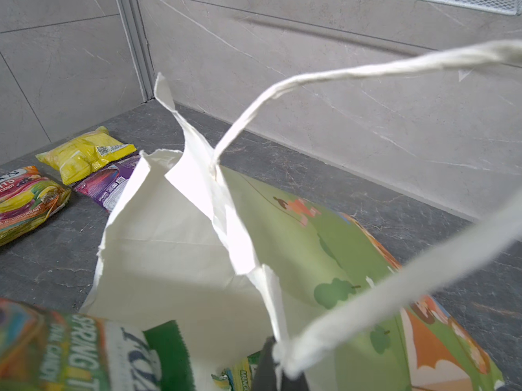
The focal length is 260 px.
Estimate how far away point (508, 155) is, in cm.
41.9
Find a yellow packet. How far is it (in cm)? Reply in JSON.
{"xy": [89, 151], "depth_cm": 46.7}
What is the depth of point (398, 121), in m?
0.48
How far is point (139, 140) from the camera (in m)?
0.59
